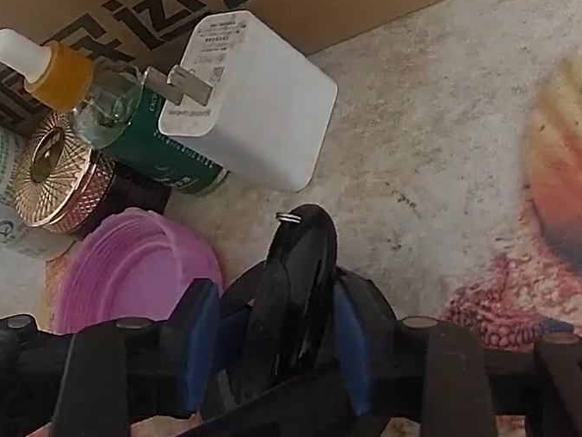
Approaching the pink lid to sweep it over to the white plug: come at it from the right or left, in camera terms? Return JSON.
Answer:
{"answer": "left"}
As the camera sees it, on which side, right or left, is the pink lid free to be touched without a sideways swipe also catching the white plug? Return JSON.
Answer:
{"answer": "left"}
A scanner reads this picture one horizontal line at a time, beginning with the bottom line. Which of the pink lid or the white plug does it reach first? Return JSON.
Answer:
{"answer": "the pink lid"}
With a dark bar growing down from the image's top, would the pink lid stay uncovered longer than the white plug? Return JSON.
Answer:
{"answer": "yes"}
